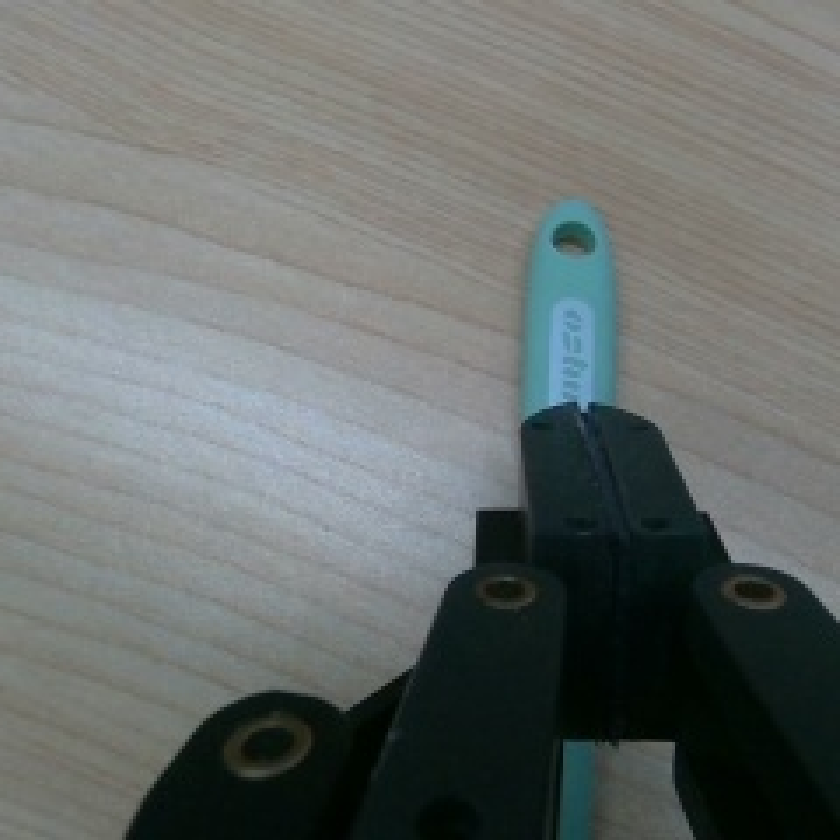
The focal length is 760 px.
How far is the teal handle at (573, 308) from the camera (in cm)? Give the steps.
Physical size ≈ 1.5 cm
Opposite edges: (526, 308), (614, 308)
Size in pixels = 614 - 526 = 88 px
Distance from the camera = focal length · physical size / size in pixels = 760 · 1.5 / 88 = 13.0 cm
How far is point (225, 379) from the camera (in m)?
0.123
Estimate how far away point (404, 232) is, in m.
0.134
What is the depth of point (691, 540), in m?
0.075
